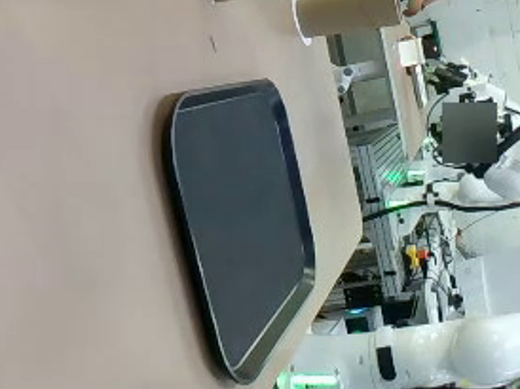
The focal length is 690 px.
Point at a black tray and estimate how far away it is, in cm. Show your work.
Pixel: (232, 162)
Edges: (214, 91), (271, 350)
Size in the image = √((271 - 214)² + (350 - 91)²) = 265 px
Real size ≈ 27.1 cm
Distance from the camera = focal length · real size / size in the image = 690 · 27.1 / 265 = 70.6 cm
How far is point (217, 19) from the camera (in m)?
0.72
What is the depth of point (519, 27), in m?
4.67
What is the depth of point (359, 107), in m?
3.45
